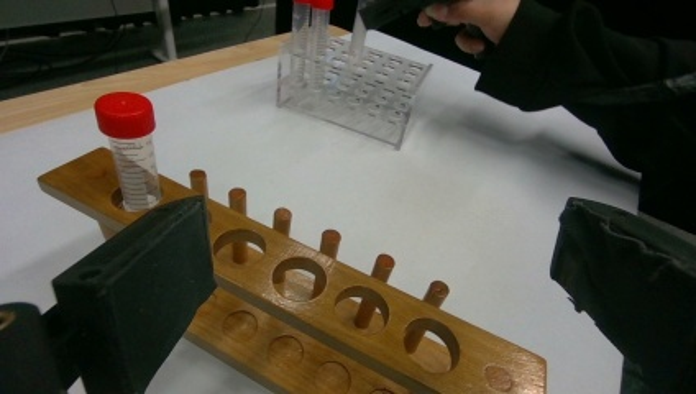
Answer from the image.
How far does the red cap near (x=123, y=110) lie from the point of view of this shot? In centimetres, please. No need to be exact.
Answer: ~14 cm
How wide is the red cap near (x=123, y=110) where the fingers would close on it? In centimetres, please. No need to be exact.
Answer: ~2 cm
